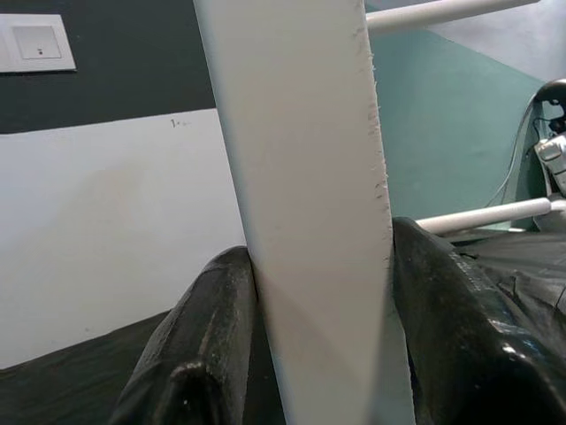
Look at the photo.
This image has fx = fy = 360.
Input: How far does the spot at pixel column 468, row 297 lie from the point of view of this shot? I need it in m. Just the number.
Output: 0.064
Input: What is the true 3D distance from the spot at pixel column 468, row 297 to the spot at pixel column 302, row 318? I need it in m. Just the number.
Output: 0.041
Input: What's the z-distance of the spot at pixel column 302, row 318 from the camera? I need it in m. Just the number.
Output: 0.090
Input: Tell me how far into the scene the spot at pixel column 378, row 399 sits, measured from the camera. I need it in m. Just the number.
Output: 0.099
